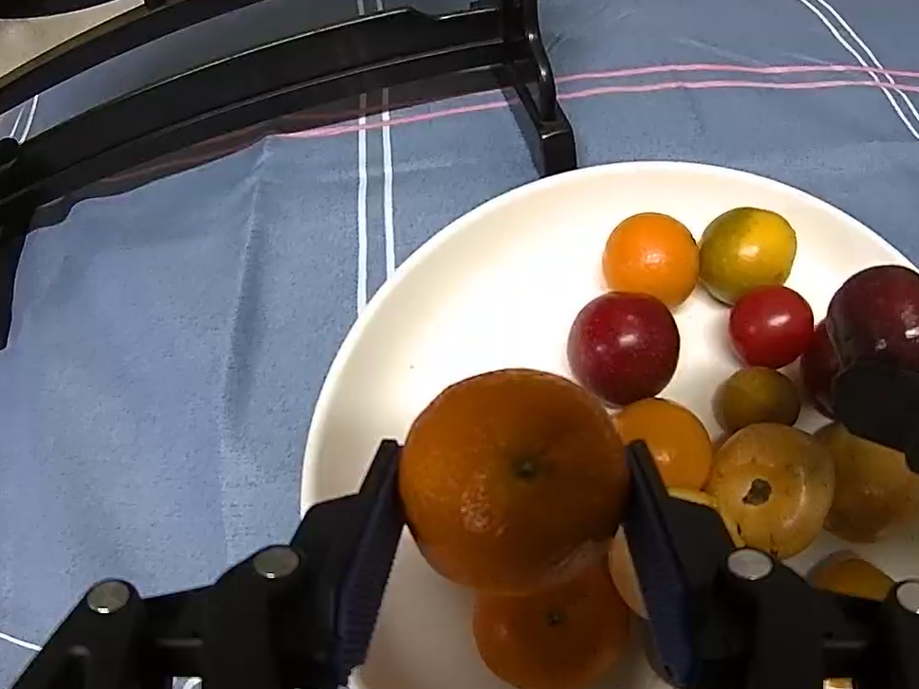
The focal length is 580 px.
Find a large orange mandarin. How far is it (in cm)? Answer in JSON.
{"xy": [512, 465], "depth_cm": 9.6}
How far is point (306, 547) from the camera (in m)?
0.08
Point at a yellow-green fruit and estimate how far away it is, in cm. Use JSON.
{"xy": [749, 244], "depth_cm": 20.3}
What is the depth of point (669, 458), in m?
0.17
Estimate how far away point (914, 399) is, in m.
0.09
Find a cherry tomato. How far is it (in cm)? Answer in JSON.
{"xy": [771, 324], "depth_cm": 18.9}
